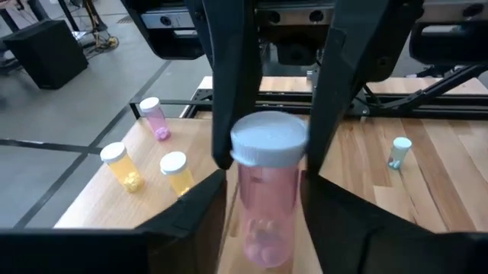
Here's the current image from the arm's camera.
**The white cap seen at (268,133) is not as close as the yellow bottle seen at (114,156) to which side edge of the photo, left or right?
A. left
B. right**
A

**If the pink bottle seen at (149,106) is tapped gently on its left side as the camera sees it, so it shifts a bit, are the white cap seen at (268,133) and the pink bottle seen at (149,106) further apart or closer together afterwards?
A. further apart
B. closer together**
B

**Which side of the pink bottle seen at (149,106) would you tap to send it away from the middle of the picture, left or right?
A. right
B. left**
A

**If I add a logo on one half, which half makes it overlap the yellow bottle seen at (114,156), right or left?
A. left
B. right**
A

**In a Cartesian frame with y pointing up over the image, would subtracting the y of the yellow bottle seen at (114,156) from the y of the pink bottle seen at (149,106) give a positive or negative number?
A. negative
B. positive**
B

